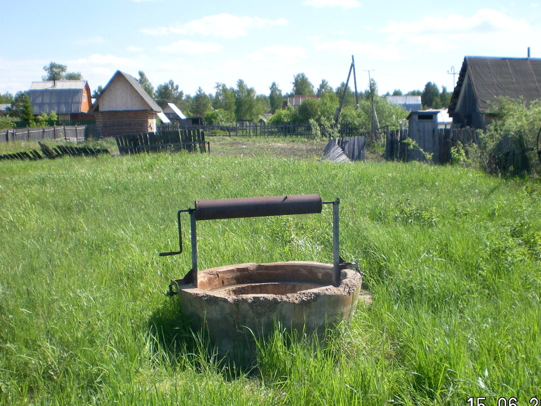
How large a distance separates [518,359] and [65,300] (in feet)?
10.9

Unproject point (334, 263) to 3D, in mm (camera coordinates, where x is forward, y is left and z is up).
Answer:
(3812, -517, -485)

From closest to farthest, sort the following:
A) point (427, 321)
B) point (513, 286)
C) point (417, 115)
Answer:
point (427, 321) < point (513, 286) < point (417, 115)

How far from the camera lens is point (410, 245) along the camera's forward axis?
17.2 feet

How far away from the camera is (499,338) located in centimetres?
317

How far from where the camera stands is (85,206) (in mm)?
8024

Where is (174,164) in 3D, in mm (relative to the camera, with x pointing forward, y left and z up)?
(13548, 2667, 1073)

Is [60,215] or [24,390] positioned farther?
[60,215]

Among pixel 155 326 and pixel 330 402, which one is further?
pixel 155 326

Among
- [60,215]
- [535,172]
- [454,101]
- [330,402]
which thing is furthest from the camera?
[454,101]

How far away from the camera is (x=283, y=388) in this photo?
2.84 meters

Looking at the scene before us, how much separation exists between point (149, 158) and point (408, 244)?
1155 centimetres

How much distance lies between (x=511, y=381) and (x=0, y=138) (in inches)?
1355

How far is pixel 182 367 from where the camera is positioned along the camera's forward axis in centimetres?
317

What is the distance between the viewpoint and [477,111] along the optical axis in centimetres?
2269

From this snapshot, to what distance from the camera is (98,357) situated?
9.91ft

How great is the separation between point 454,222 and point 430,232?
838mm

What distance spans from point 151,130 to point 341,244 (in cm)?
3113

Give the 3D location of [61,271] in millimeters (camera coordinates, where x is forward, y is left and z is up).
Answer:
(4559, 1965, -649)

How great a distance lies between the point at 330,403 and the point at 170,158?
1365 centimetres

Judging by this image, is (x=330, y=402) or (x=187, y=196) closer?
(x=330, y=402)

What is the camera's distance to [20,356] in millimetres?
3072

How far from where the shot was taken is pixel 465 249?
509cm
